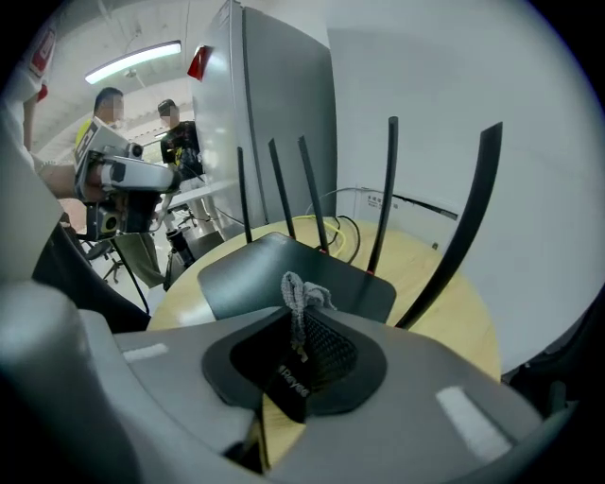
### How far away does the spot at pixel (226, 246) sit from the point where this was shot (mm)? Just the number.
339

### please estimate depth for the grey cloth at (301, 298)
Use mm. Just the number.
105

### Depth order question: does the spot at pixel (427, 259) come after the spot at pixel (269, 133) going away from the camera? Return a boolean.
False

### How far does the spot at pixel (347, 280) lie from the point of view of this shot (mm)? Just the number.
168

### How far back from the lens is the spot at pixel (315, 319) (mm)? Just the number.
86

